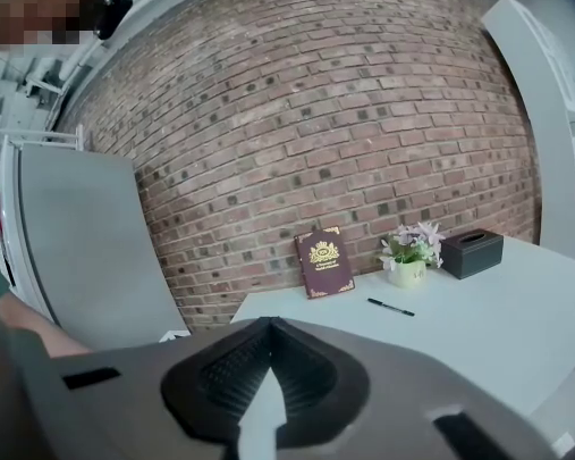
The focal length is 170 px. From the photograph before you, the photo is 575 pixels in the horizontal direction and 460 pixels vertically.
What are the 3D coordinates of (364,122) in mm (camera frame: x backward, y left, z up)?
(-555, -289, 394)

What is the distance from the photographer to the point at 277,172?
617 millimetres

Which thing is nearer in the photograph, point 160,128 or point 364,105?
point 364,105

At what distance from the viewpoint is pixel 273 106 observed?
1.870 ft

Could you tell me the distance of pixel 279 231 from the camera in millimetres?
656

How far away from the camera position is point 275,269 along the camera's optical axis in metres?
0.686

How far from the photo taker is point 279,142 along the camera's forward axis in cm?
59.6

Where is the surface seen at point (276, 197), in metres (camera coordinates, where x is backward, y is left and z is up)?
(-0.635, 0.041, 0.124)

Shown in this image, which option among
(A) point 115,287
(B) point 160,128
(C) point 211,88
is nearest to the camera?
(A) point 115,287

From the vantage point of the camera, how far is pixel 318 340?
7.6 centimetres

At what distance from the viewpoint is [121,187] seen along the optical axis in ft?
1.723

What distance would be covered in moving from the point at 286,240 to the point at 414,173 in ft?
1.836

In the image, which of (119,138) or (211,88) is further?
(119,138)

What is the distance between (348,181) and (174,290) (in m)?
0.973

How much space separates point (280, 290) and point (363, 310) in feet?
1.140

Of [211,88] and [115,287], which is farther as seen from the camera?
[211,88]

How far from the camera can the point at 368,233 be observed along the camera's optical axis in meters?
0.628

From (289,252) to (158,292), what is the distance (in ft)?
2.015

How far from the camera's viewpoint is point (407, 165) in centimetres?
56.8

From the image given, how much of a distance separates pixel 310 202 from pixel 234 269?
0.422 metres

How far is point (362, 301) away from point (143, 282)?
2.713 ft

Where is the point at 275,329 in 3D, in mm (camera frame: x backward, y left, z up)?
(-95, 7, -61)

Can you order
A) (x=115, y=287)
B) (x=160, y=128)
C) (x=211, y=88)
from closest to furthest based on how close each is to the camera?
(x=115, y=287), (x=211, y=88), (x=160, y=128)
